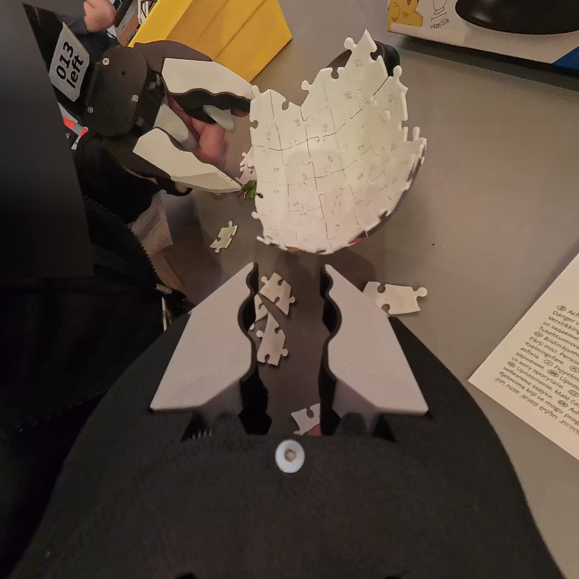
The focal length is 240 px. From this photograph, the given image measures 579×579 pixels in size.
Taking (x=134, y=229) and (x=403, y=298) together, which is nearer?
(x=403, y=298)

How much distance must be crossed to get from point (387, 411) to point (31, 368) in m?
0.210

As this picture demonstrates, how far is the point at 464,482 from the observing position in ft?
0.162

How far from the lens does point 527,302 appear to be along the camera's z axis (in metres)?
0.124

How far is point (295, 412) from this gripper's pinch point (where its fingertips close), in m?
0.103

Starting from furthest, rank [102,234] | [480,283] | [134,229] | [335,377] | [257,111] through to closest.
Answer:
1. [134,229]
2. [102,234]
3. [257,111]
4. [480,283]
5. [335,377]

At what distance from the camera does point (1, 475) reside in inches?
5.27

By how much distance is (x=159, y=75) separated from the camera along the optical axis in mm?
198

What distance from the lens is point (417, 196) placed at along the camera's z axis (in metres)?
0.172

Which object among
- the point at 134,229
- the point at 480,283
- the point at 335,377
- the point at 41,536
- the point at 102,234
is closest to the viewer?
the point at 41,536

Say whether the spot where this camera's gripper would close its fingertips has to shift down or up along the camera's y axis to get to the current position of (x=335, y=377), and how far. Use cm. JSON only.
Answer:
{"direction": "down", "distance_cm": 4.0}

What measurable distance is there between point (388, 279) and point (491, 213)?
2.68 inches

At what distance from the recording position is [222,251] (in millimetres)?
278

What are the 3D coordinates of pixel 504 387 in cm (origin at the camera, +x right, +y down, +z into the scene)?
(10.6, 4.8, 11.9)

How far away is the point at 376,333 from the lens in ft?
0.281

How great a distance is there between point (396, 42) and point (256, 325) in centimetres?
29.0

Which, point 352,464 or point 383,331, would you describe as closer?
point 352,464

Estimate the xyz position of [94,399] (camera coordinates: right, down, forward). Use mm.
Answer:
(-144, 81, 179)

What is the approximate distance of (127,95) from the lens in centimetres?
19.4

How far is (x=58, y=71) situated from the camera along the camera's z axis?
0.570 ft

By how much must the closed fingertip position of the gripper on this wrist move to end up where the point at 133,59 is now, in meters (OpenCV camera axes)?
(-0.124, -0.168, 0.040)

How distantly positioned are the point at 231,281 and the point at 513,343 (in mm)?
143

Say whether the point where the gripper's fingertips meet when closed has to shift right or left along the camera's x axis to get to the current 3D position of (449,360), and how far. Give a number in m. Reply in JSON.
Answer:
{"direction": "right", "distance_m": 0.088}

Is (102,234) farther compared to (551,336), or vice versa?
(102,234)

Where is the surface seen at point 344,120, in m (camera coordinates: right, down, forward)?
(0.038, -0.117, 0.168)

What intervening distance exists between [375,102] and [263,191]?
0.302 feet

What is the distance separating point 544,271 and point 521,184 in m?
0.054
